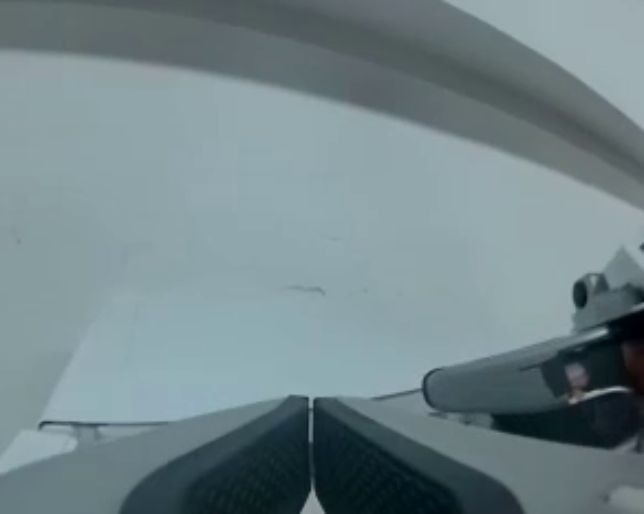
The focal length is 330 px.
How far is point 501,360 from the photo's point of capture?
6.20 inches

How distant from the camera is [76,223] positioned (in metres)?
0.45

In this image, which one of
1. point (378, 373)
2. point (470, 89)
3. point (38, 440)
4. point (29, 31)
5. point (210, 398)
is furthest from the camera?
point (470, 89)

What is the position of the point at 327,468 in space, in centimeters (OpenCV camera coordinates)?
(0.2, 7.0, 10.0)

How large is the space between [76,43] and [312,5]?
40.7 cm

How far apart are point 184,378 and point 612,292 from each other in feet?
0.89

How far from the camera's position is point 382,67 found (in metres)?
0.58

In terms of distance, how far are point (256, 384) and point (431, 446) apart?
0.613ft

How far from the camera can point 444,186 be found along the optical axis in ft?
2.17

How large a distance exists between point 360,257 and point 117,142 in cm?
46.1

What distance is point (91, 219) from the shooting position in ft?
1.50

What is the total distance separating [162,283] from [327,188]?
1.060 feet

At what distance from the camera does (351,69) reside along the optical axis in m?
0.56

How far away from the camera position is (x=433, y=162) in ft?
2.12

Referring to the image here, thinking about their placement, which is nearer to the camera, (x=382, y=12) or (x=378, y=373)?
(x=378, y=373)

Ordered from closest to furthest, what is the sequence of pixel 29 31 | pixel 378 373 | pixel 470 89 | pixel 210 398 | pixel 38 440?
pixel 38 440
pixel 210 398
pixel 378 373
pixel 29 31
pixel 470 89

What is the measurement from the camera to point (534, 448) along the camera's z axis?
69mm

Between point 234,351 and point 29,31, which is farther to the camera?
point 29,31

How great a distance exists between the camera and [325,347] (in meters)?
0.34

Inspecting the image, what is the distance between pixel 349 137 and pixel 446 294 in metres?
0.39

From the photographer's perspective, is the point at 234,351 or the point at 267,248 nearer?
the point at 234,351

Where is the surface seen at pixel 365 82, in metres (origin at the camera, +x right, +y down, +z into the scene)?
(0.083, -0.327, 0.576)

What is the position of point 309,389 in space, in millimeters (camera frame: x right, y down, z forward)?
(-9, 100, 243)
